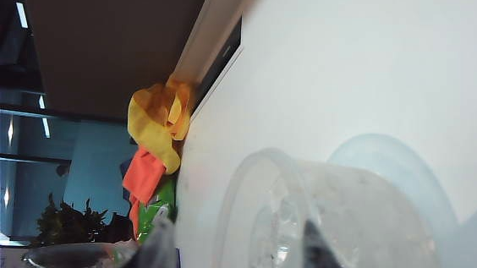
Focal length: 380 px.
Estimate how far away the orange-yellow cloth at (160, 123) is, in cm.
88.0
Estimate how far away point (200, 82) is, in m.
0.850
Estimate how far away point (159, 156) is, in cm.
87.2
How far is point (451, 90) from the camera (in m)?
0.201
